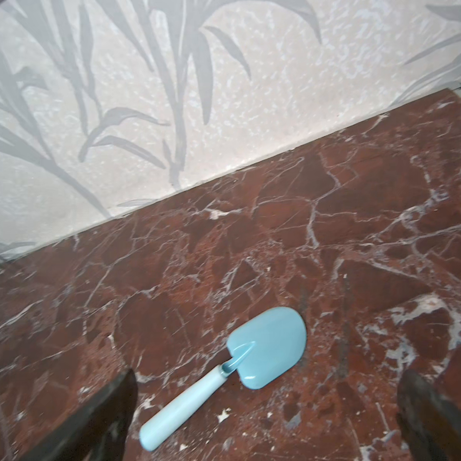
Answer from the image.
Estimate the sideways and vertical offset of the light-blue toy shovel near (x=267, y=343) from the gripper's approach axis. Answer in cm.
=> 0.6 to the right / 14.0 down
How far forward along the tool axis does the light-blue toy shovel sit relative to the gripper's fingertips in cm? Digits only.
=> 14.0
